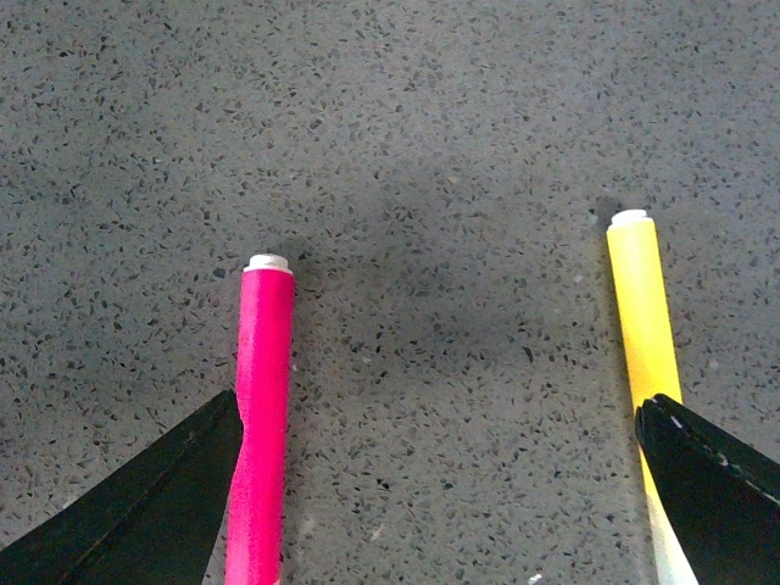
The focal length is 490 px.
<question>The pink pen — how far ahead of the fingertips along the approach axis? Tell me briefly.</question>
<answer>About 2.0 in along the axis.</answer>
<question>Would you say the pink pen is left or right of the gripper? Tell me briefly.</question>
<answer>Confirmed: left.</answer>
